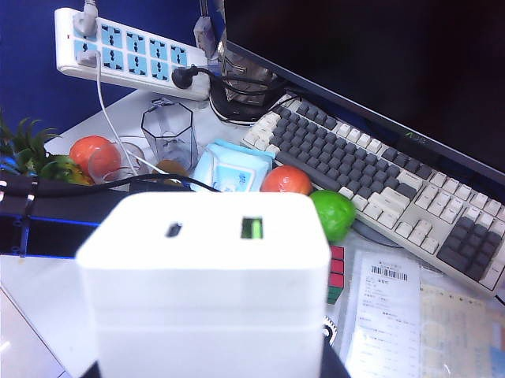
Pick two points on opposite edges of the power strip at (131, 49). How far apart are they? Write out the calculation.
Real span: about 10.3 cm
Endpoints: (123, 85), (137, 29)
Span in the image = sqrt((137 - 123)^2 + (85 - 29)^2) = 58 px
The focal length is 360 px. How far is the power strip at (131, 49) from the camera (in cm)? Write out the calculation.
Distance from the camera = focal length * real span / span in the image = 360 * 10.3 / 58 = 63.9 cm
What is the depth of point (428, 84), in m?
0.38
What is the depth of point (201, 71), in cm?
64.9
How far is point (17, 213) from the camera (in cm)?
21.9
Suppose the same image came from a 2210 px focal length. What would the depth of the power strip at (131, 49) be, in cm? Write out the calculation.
Distance from the camera = focal length * real span / span in the image = 2210 * 10.3 / 58 = 392.5 cm
